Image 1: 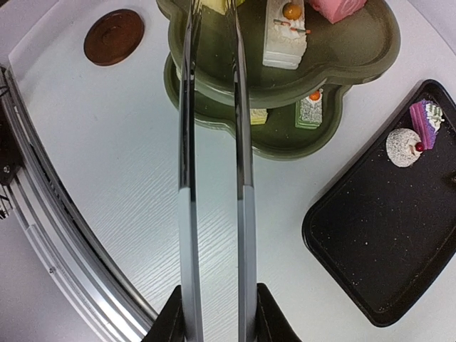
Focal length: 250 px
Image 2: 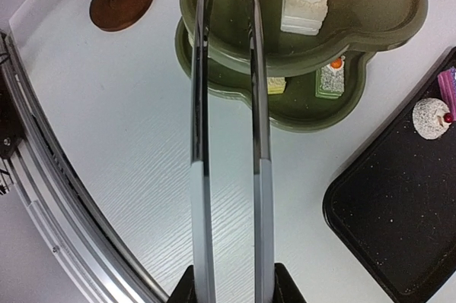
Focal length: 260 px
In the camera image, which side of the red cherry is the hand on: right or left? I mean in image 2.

left

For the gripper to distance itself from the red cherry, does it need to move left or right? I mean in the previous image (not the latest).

left

